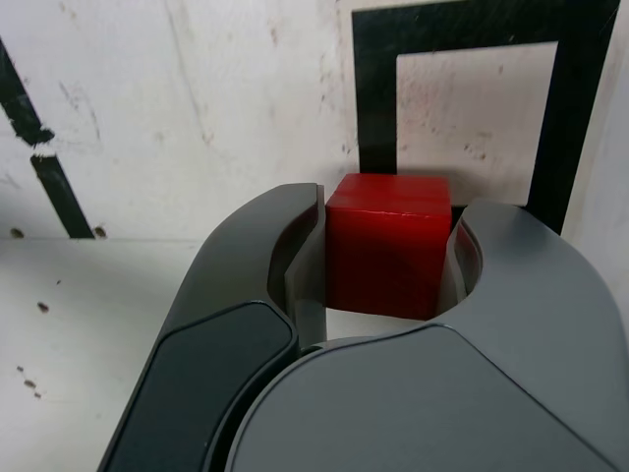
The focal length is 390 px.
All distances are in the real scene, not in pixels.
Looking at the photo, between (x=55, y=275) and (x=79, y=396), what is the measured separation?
147 millimetres

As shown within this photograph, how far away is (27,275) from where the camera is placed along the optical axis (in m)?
0.275

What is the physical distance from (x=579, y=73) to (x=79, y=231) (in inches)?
10.90

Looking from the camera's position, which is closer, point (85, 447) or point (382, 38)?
point (382, 38)

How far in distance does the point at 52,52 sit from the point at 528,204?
240 mm

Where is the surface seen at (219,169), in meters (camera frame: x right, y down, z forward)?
(-0.048, -0.035, 0.201)

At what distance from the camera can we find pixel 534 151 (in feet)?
0.550

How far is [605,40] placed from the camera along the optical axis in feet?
0.466

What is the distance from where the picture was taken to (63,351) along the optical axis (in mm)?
317

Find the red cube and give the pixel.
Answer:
[386, 244]

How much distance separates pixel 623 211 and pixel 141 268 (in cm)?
26.8

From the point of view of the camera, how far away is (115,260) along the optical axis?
25.0 centimetres

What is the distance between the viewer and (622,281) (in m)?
0.191

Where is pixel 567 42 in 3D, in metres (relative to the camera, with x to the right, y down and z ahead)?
(0.097, -0.074, 0.144)

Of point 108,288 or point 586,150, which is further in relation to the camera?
point 108,288

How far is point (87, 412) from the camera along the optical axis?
0.360 m

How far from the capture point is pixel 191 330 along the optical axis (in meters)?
0.072

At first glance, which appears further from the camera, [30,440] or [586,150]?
[30,440]
